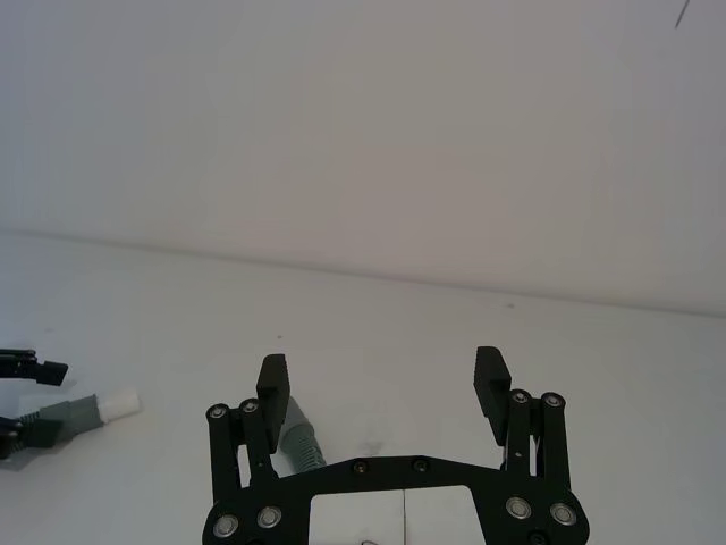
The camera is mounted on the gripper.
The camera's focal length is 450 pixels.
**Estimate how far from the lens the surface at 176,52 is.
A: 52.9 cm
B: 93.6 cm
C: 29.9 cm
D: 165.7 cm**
A

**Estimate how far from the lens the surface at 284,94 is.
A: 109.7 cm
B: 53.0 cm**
B

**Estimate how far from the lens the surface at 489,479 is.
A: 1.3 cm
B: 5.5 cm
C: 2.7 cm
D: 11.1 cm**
D

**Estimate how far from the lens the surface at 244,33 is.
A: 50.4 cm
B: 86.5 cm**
A

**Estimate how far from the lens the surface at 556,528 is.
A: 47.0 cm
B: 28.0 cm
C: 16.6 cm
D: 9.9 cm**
D

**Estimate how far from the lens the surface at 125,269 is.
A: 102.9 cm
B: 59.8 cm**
B

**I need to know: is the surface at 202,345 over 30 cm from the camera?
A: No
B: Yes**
B

